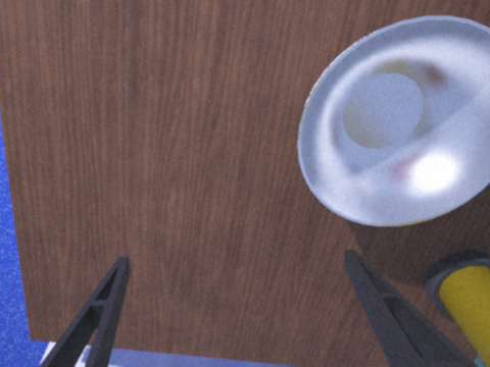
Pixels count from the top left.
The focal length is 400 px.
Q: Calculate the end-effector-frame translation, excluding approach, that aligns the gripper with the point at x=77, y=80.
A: 14.4 cm left and 2.2 cm up to line up with the point at x=77, y=80.
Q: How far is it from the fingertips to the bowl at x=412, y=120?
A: 33.5 cm, roughly.
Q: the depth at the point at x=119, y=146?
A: It's 44.3 cm away.
